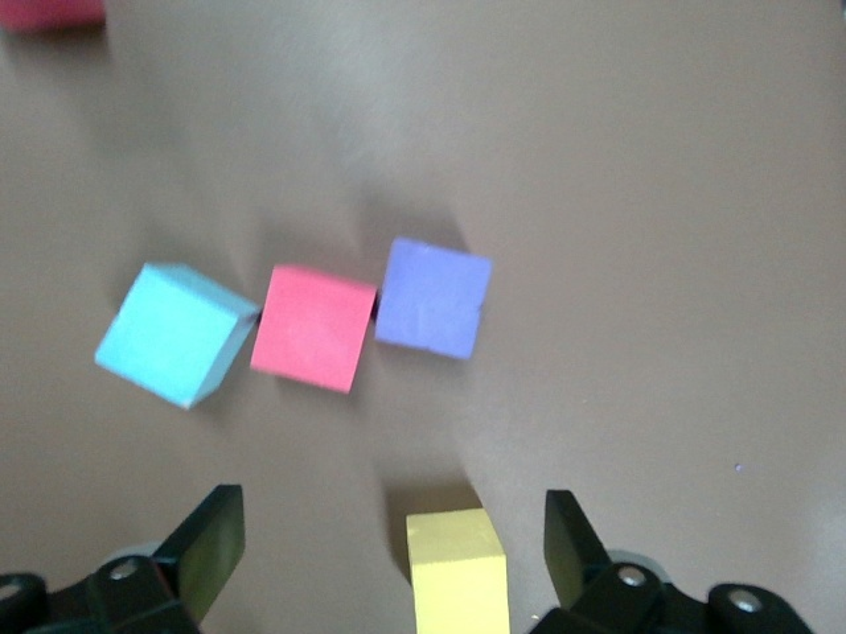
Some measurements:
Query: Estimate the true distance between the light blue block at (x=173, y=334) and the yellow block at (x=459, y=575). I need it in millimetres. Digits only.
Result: 221
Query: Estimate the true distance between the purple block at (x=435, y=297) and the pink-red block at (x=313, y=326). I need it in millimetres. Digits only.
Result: 72
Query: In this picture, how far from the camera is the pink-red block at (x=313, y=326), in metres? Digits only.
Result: 0.293
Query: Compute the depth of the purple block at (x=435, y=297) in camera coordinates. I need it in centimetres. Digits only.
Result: 29.9
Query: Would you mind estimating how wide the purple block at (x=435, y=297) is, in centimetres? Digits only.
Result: 6.0
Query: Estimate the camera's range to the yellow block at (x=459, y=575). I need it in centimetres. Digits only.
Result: 31.2
